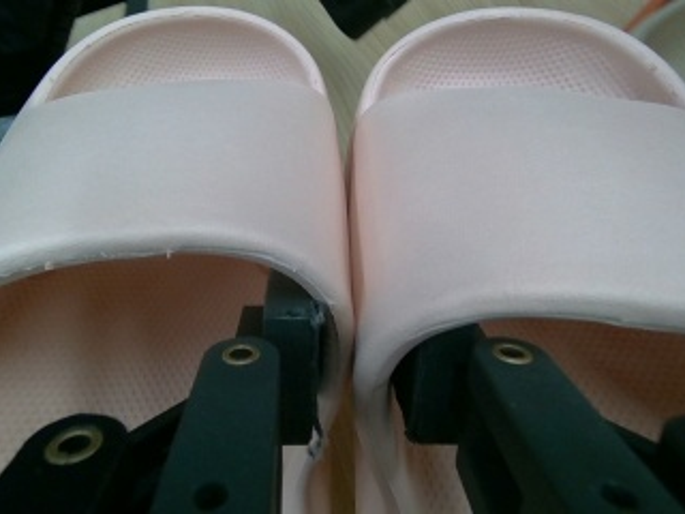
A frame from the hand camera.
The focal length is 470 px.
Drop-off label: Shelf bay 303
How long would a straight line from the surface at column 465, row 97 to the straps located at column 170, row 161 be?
Approximately 2.8 in

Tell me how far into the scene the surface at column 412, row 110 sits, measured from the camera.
Approximately 4.7 in

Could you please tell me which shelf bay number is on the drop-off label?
Shelf bay 303

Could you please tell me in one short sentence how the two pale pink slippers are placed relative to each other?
The two slippers are right next to each other, side by side.

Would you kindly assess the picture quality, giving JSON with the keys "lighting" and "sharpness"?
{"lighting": "rather dim", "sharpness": "slightly soft"}

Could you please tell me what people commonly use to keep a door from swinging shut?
A doorstop

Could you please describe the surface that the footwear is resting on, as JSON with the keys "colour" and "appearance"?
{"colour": "light tan", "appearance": "wood-like"}

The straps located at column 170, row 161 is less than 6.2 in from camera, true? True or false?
True

